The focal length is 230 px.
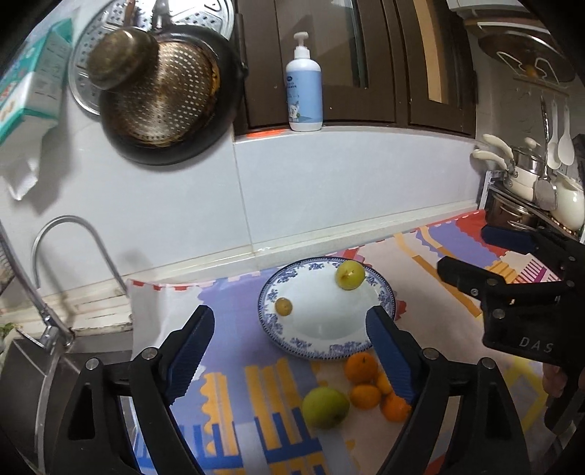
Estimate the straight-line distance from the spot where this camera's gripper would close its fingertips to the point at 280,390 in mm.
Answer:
174

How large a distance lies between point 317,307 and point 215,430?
23.8cm

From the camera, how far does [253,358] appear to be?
10.93 inches

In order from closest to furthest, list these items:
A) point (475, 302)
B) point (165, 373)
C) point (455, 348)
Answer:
point (165, 373)
point (455, 348)
point (475, 302)

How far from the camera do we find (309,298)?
0.363 m

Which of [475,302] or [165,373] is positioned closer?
[165,373]

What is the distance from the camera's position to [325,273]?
0.407m

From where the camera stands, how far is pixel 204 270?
1.293ft

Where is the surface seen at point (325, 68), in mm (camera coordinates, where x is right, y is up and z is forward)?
(73, 367, 345)

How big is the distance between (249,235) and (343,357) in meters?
0.259

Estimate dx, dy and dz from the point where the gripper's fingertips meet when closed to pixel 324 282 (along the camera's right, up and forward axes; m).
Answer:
(0.062, -0.026, 0.260)

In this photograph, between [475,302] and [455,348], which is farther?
[475,302]

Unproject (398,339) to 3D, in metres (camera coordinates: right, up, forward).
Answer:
(0.045, -0.038, 0.079)

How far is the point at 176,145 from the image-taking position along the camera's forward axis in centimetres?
25.8

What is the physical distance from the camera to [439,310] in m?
0.303

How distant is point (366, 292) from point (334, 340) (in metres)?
0.111

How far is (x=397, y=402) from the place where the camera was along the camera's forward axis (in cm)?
17.2

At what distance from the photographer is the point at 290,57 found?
0.307 meters

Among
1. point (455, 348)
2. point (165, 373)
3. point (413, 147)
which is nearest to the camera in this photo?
point (165, 373)

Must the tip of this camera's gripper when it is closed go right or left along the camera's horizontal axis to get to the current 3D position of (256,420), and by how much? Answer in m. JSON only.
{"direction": "left", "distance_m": 0.038}

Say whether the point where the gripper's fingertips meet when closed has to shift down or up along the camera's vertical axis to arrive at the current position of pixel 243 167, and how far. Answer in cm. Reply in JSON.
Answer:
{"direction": "up", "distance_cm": 16.3}

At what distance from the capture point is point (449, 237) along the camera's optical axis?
1.527 feet

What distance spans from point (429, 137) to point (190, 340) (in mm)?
550

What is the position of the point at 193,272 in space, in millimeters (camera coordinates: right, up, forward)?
(-179, -45, 389)

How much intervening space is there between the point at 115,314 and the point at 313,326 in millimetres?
404

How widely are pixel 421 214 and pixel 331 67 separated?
0.400 meters
